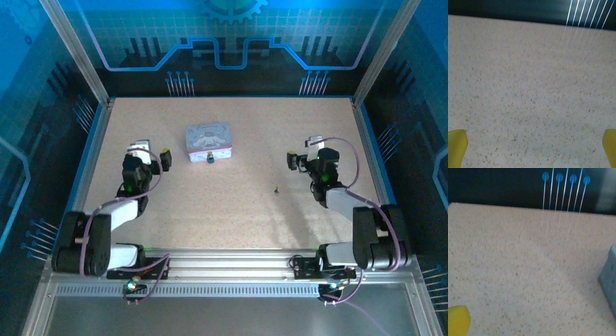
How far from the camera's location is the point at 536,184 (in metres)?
0.443

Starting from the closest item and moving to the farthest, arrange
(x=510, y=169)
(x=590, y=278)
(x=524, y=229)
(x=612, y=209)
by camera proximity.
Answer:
(x=590, y=278)
(x=524, y=229)
(x=510, y=169)
(x=612, y=209)

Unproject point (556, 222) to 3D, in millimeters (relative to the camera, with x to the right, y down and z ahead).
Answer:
(66, -78, 421)

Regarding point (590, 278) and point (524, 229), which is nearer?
point (590, 278)

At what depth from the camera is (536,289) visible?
26.3 centimetres

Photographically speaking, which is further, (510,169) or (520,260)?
(510,169)

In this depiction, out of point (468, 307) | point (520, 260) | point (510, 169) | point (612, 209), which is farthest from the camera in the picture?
point (612, 209)

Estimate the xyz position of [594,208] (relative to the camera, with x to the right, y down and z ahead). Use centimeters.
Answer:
(18.9, -13.0, 47.4)

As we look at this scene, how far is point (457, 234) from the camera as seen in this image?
1.216 ft

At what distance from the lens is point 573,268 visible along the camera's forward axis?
300 mm

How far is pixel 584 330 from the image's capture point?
21.3 cm

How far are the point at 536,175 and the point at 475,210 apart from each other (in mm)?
190

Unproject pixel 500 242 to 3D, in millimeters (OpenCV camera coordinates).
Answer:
(-65, -19, 351)

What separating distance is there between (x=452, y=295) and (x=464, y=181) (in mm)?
334

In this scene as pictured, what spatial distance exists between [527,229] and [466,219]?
0.154 m

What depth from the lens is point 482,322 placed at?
0.731 ft

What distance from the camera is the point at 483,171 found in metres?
0.436

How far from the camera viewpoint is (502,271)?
292mm

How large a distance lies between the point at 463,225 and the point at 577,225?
0.924ft

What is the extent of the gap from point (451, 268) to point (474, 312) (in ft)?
0.337

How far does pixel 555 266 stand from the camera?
30.2 cm

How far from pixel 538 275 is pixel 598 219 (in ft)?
0.882

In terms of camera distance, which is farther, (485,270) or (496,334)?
(485,270)
